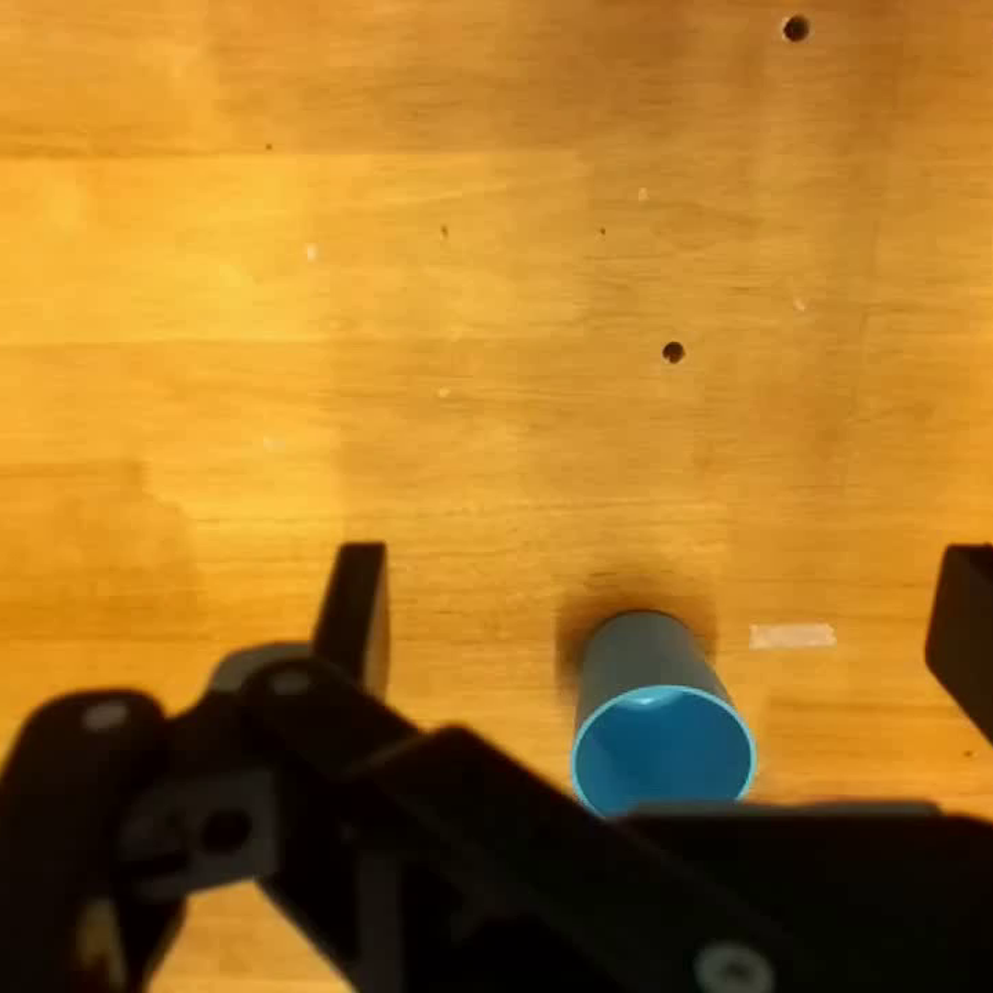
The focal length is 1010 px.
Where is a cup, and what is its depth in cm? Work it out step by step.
Location: (657, 750)
Edges: (575, 713), (738, 713)
Size in pixels = 738 - 575 = 163 px
Real size ≈ 7.3 cm
Distance from the camera = focal length · real size / size in pixels = 1010 · 7.3 / 163 = 45.2 cm
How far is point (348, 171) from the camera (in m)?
0.426
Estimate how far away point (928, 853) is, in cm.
9.0
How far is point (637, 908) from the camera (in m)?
0.072
